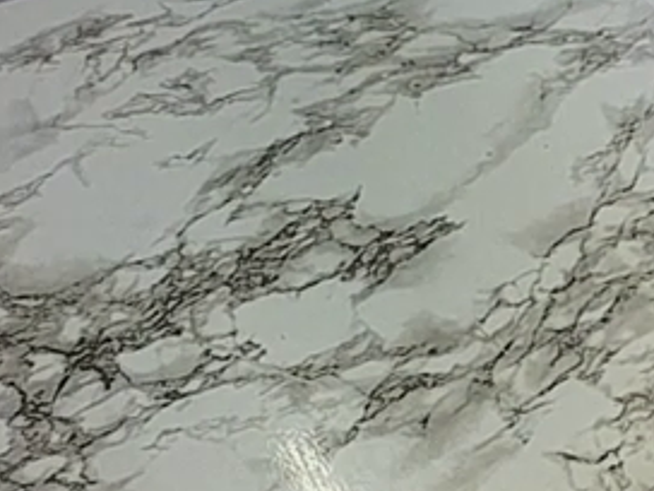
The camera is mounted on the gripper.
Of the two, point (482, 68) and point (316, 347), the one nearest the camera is point (316, 347).
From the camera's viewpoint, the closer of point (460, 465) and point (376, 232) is point (460, 465).
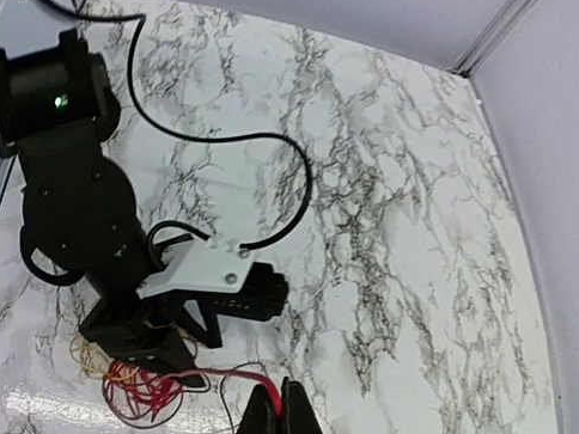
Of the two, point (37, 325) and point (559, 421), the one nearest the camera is point (37, 325).
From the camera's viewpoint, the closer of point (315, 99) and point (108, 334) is point (108, 334).
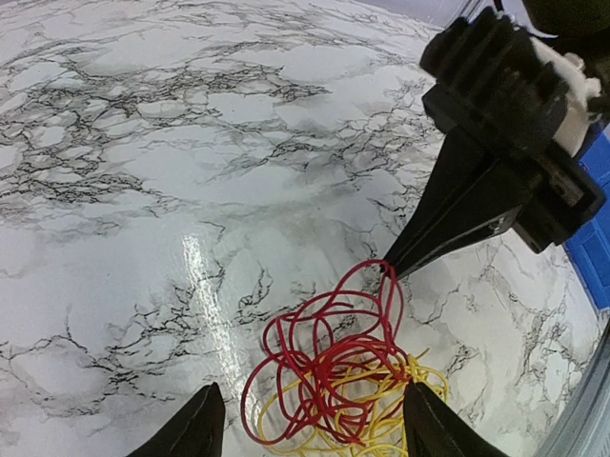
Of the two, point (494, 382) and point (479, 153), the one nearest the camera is point (479, 153).
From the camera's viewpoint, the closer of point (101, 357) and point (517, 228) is point (101, 357).
